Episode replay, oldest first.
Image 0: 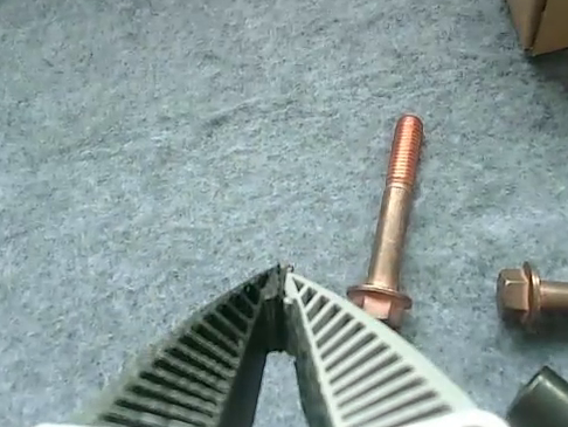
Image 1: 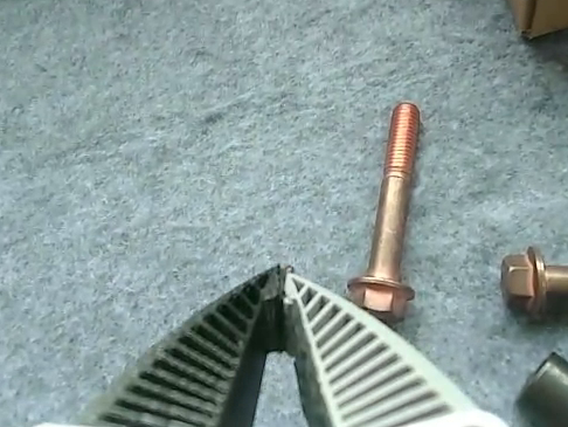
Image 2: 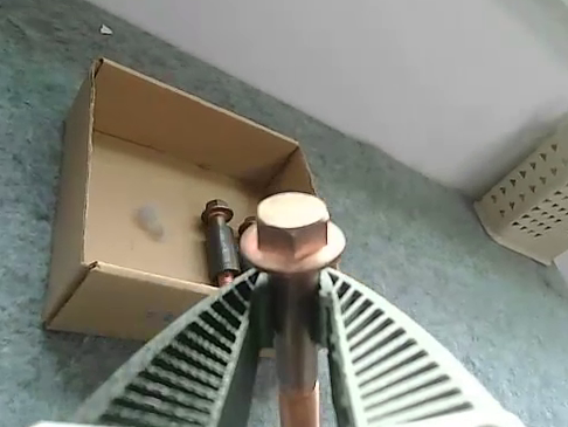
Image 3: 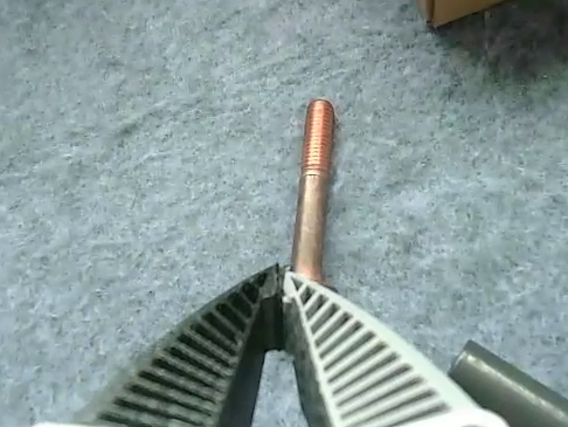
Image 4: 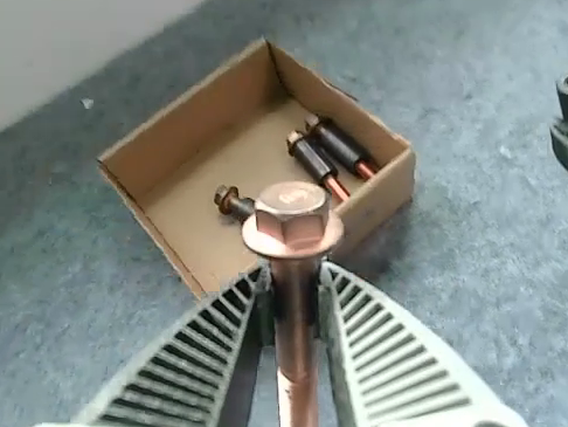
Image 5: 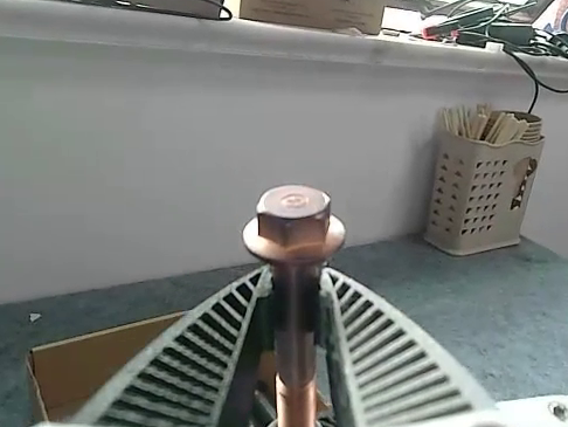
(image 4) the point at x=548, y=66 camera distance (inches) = 15.1
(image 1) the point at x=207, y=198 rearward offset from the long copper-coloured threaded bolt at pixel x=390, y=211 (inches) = 1.4
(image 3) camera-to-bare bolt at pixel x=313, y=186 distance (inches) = 6.7
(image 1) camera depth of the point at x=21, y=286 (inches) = 8.5
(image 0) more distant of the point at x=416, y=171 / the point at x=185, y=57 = point at x=185, y=57
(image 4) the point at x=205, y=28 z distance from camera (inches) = 19.0
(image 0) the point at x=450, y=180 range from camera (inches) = 7.1
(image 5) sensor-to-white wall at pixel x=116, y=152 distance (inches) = 19.3
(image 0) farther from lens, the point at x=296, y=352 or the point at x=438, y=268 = point at x=438, y=268
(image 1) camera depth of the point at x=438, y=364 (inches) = 6.2
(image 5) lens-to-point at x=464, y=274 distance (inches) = 25.5
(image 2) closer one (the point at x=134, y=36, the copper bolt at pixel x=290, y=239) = copper bolt at pixel x=290, y=239
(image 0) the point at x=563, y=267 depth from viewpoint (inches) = 6.3
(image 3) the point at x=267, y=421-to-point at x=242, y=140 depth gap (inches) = 1.3
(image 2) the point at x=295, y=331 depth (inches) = 4.7
